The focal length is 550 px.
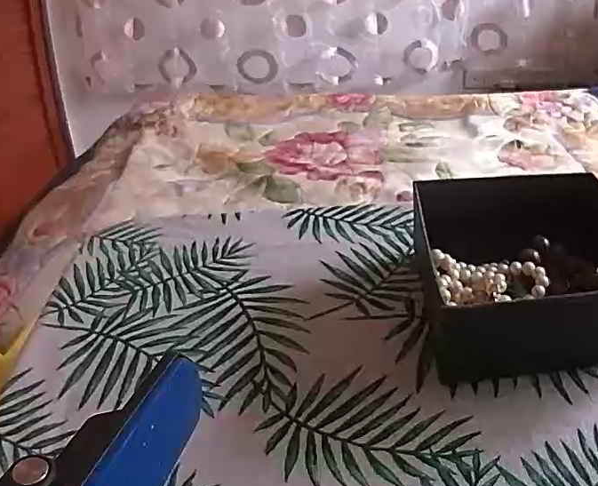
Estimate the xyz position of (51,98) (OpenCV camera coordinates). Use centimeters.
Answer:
(-63.4, -33.7, 123.5)

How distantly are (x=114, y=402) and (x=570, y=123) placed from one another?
1.29m

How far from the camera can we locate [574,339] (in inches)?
10.05

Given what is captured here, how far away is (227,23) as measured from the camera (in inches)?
79.28

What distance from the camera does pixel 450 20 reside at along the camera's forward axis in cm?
196.8

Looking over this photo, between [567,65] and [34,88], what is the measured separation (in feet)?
6.38

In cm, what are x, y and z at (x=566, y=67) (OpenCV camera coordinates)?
(107.9, -72.1, 196.6)

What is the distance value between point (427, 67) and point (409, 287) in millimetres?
1927

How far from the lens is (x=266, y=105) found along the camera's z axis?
4.788ft

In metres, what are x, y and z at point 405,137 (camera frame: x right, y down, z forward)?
(0.249, -0.249, 1.256)

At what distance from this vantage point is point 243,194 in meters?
1.06

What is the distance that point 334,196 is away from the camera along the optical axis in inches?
40.35

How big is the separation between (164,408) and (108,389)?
0.734ft

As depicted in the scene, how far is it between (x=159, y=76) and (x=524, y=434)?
215.7 cm

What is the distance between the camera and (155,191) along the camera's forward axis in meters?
1.04

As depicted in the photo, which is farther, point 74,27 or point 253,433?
point 74,27

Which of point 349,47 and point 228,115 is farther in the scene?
point 349,47

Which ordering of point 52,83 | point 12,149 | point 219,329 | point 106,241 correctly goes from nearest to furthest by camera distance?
point 219,329 → point 106,241 → point 12,149 → point 52,83

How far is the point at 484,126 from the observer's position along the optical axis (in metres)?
1.27

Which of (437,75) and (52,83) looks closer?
(52,83)

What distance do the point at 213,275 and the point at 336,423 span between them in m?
0.16

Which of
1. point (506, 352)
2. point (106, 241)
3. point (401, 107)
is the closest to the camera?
point (506, 352)

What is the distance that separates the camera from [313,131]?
1.33 metres
